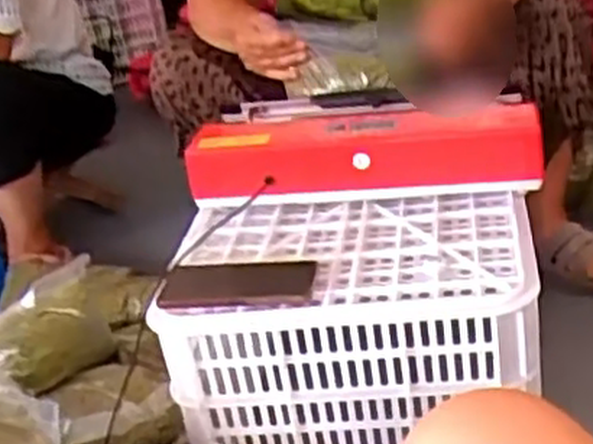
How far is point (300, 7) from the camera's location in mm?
1647

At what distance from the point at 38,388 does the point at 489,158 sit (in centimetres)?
59.0

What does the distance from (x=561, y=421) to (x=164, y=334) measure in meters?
0.539

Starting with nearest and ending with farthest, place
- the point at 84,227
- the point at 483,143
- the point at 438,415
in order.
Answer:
the point at 438,415
the point at 483,143
the point at 84,227

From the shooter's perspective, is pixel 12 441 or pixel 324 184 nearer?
pixel 12 441

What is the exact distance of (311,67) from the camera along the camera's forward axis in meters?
1.295

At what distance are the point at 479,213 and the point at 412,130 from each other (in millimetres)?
131

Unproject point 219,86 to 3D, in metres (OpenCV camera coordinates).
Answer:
(-0.123, -0.221, 1.480)

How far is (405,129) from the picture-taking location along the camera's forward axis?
3.606 ft

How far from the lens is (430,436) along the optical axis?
492mm

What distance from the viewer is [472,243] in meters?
0.979

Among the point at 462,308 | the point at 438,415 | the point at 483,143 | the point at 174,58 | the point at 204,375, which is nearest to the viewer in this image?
the point at 438,415

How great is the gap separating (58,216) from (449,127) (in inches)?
46.80

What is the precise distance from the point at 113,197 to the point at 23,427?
3.784ft

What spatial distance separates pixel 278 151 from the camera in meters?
1.104

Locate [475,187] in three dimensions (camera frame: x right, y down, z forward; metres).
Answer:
(0.216, -0.042, 1.058)

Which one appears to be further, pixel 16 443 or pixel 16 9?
pixel 16 9

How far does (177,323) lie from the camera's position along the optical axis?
0.936 meters

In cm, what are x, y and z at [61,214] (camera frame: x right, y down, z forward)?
(-50.8, -1.4, 200.6)

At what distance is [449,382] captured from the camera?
91.2 cm

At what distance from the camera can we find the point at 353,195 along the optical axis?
1103 mm

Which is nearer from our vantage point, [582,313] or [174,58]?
[582,313]

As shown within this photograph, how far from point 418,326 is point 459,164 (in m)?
0.259
